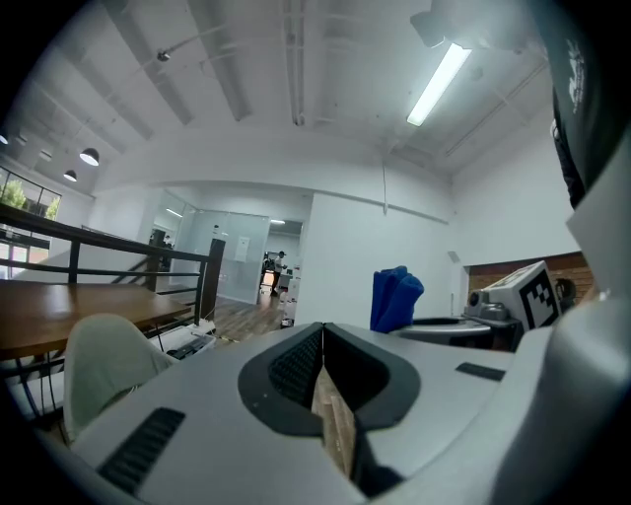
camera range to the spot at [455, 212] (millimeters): 2085
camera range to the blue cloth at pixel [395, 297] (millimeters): 121
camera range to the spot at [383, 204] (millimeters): 1978
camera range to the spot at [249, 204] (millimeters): 3834
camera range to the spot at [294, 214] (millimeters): 3878
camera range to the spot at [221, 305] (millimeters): 2845
